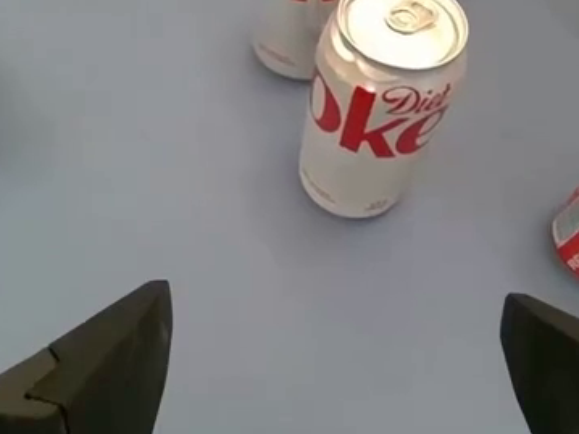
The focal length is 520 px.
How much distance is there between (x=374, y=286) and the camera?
0.940 ft

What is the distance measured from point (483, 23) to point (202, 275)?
0.281 metres

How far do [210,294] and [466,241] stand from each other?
0.150m

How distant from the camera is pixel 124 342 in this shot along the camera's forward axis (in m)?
0.077

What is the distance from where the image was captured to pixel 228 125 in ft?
1.087

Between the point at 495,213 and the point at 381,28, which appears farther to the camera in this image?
the point at 495,213

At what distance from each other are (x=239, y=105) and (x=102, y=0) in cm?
13.5

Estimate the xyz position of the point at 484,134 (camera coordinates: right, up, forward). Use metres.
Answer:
(0.128, 0.054, 0.340)

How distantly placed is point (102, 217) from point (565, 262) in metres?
0.262

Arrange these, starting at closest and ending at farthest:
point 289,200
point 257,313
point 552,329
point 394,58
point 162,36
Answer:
point 552,329 → point 394,58 → point 257,313 → point 289,200 → point 162,36

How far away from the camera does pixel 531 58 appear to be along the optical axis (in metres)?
0.375

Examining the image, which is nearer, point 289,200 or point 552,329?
point 552,329

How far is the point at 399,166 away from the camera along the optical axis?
254 mm

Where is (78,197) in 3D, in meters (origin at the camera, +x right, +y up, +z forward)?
(-0.121, 0.011, 0.302)

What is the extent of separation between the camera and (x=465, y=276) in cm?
29.2

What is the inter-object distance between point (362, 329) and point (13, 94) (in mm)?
260

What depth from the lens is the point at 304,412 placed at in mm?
253

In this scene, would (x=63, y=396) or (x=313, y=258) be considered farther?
(x=313, y=258)

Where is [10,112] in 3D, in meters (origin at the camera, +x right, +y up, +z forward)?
(-0.173, 0.065, 0.326)

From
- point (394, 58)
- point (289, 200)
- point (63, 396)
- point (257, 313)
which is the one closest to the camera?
point (63, 396)

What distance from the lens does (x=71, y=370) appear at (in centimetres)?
6.7

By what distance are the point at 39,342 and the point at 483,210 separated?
0.257 m

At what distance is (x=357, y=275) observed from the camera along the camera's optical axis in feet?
0.948
